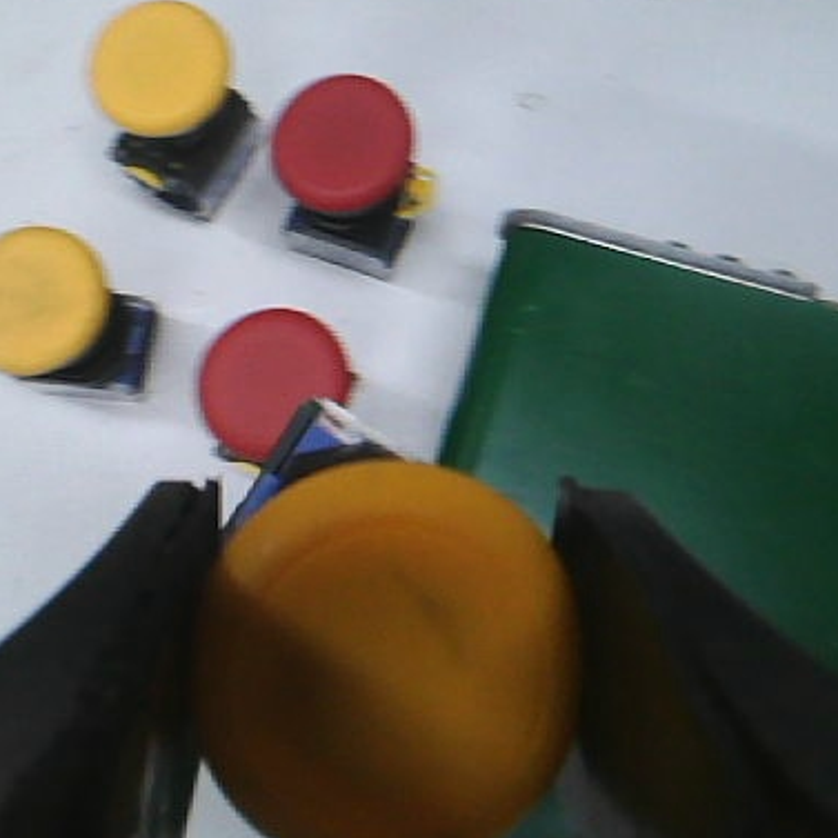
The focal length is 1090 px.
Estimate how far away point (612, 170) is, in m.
0.358
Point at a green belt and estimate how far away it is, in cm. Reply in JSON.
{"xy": [787, 494], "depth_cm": 26.6}
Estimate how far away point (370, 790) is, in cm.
9.8
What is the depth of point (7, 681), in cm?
7.8
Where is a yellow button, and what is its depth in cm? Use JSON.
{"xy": [387, 659], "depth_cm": 10.0}
